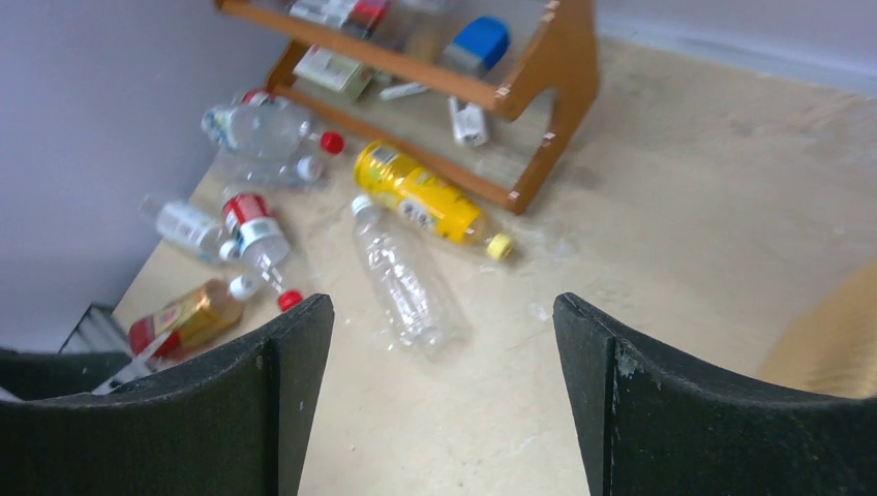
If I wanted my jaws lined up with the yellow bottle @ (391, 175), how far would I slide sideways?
left 2.5 inches
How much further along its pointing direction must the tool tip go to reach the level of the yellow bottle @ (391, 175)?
12.7 inches
